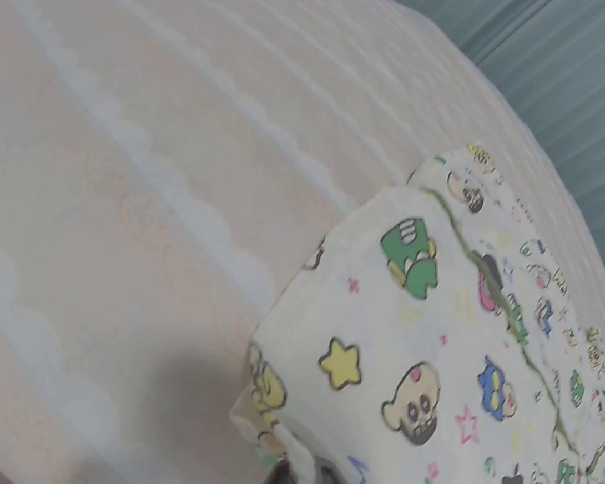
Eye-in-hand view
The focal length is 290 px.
Kindly provide the distance between the spot at 443,473 and the spot at 227,322. Answer in cm. Return JSON.

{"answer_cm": 13.8}

Estimate how far the spot at 391,349 lies from the spot at 438,97 in the physical scene. Answer in cm. Return JSON.

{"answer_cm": 41.8}

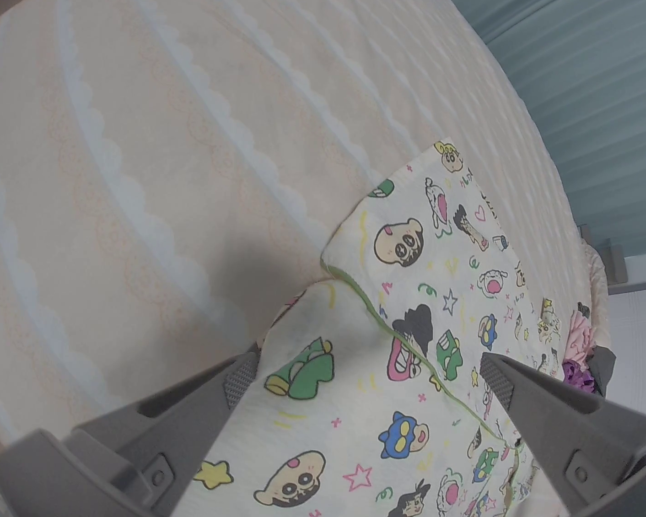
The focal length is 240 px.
Kindly provide the distance between the spot at 254,189 and the spot at 385,241. Answer in cm. Return JSON.

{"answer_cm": 9.7}

Estimate how far the spot at 452,404 lies from the spot at 519,54 in the physical scene. Answer in cm. Return JSON.

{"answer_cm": 149.7}

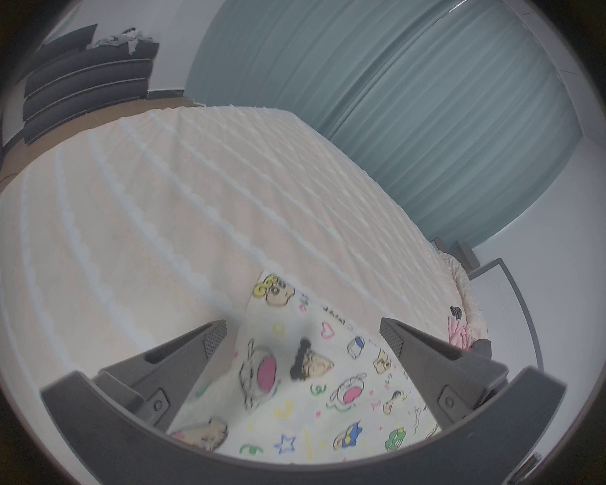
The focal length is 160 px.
Kindly provide the distance between the spot at 198,240 and the spot at 260,245. Answer in cm. Return JSON.

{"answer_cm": 8.0}

Estimate how far the spot at 309,228 lies from the spot at 253,204 in the physical scene. Answer in cm. Return JSON.

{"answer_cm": 10.9}

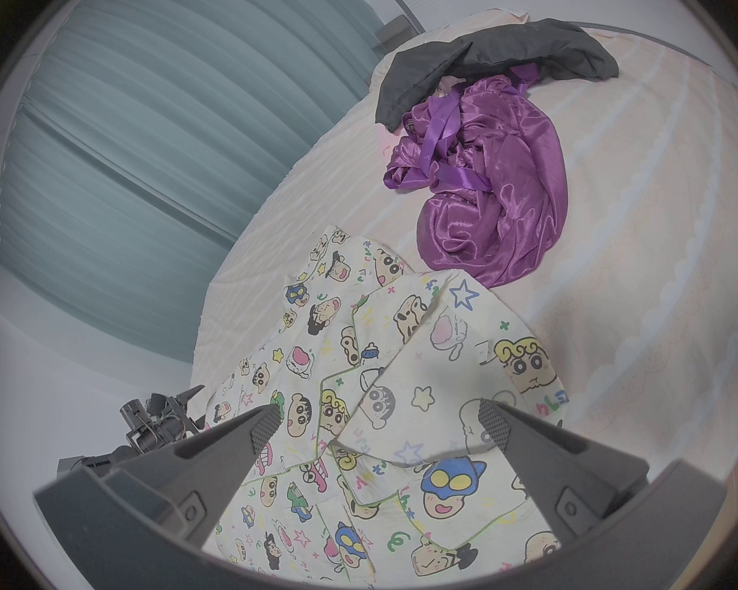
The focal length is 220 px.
Kindly provide the distance between the spot at 453,132 and the spot at 445,248. Answer in cm. Return JSON.

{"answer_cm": 16.1}

Estimate how far the spot at 374,332 lies from the spot at 415,165 in the physical scene. Answer in cm. Return JSON.

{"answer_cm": 22.5}

